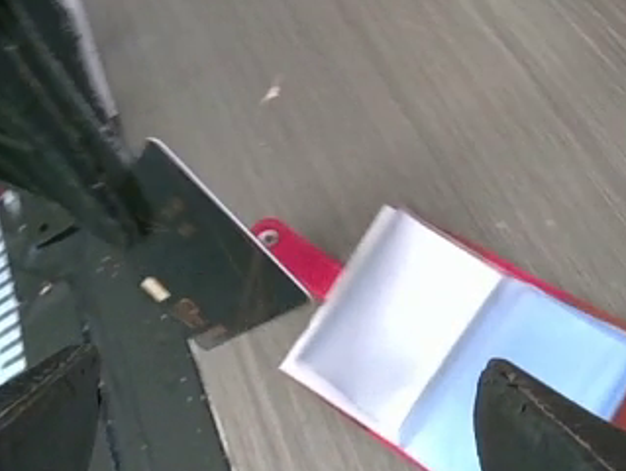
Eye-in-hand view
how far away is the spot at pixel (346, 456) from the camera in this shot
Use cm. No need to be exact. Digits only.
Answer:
36
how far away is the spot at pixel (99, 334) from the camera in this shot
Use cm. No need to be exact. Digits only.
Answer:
44
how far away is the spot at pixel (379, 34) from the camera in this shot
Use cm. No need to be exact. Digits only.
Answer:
45
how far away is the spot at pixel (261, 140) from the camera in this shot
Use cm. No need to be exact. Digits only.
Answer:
45
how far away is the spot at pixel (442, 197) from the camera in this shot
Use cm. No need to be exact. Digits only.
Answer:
40
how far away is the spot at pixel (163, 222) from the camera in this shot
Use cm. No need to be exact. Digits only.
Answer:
21
